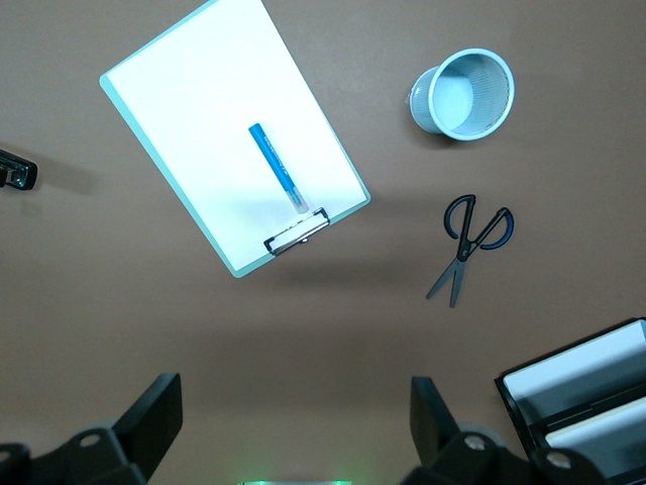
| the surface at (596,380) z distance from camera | 57.7 centimeters. |
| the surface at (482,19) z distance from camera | 47.0 centimeters. |
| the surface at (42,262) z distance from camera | 54.6 centimeters. |
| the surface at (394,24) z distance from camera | 47.1 centimeters. |
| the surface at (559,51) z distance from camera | 48.0 centimeters. |
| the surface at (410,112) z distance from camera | 49.8 centimeters. |
